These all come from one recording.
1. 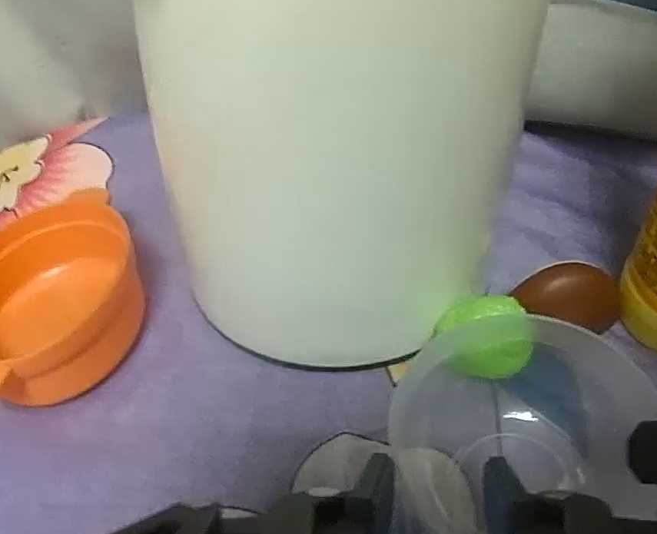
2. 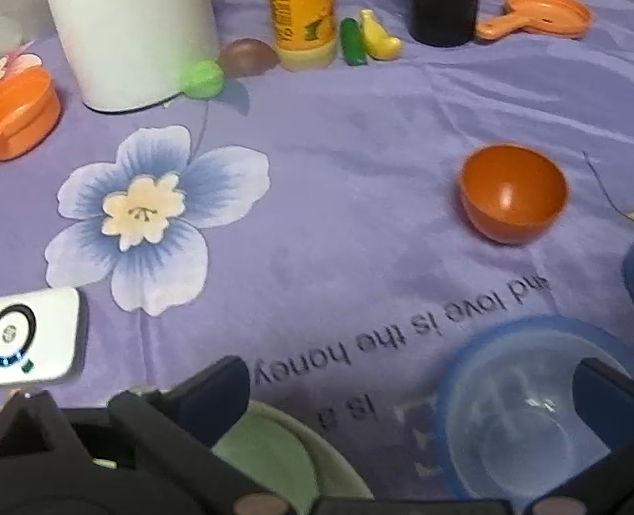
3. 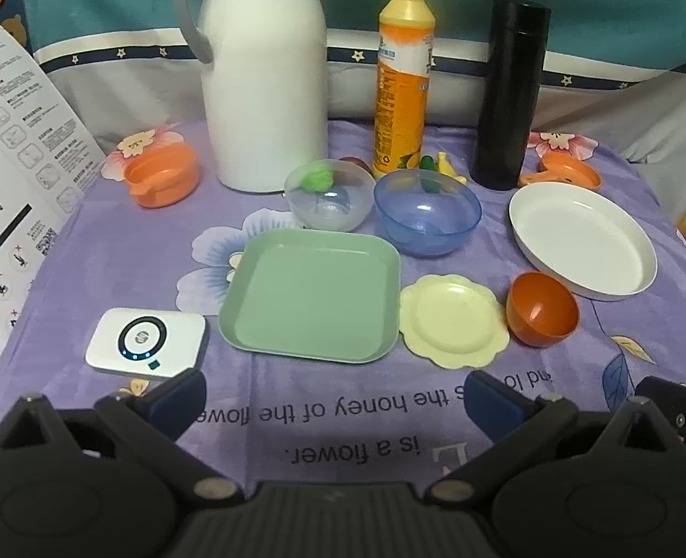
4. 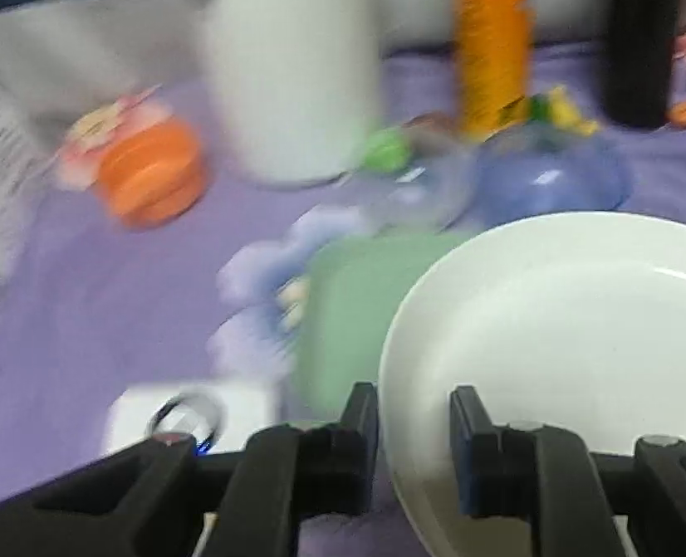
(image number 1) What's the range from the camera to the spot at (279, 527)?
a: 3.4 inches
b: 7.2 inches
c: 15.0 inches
a
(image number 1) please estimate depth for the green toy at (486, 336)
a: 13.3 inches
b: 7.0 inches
b
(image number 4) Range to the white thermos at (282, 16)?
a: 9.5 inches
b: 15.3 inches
b
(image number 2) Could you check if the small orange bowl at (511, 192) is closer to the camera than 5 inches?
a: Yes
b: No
b
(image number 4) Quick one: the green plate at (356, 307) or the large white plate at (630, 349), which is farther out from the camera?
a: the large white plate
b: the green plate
b
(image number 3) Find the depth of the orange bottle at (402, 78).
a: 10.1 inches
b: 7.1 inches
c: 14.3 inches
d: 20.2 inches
c
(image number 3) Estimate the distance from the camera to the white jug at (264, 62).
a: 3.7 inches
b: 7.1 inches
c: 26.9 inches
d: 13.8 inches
d
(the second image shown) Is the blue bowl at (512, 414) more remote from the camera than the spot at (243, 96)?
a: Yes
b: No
b
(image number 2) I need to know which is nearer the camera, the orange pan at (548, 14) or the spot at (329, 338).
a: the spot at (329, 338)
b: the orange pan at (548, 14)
a
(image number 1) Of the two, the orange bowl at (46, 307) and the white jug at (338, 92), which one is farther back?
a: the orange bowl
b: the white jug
a
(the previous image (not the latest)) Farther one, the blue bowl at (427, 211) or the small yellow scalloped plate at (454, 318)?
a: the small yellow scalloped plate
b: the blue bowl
b
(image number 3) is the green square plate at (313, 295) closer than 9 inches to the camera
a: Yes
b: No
b
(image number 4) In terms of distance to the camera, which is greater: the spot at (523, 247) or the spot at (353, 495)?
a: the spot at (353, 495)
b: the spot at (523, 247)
b
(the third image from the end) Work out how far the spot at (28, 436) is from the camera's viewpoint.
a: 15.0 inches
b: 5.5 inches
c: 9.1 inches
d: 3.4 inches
d
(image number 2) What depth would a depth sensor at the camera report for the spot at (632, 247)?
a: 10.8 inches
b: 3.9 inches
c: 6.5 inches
a
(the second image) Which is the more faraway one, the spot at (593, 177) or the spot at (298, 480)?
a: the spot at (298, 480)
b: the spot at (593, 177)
b
